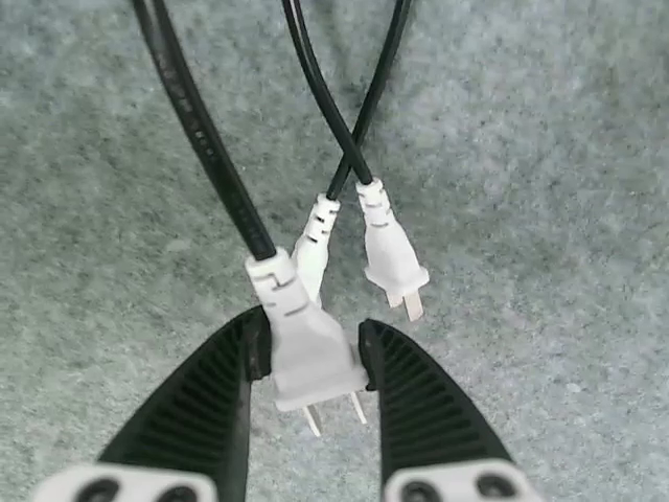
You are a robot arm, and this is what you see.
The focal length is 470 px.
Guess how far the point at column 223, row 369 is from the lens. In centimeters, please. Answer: The depth is 10.5 centimeters.
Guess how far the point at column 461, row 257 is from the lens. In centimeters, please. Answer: That's 18.8 centimeters.
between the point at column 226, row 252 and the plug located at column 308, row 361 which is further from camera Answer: The point at column 226, row 252 sits farther back.
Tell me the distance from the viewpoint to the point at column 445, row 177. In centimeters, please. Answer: 17.3 centimeters, roughly.
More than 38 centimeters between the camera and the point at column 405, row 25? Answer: No
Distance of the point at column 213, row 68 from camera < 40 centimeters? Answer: Yes
